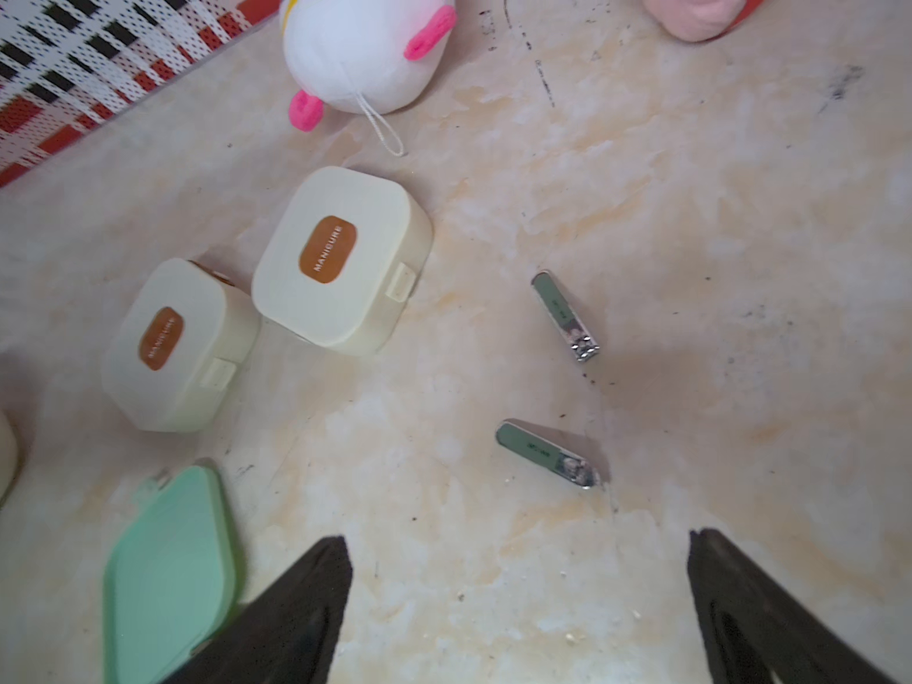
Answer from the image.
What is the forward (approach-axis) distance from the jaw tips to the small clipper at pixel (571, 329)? 136 millimeters
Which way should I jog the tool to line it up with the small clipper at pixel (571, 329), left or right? right
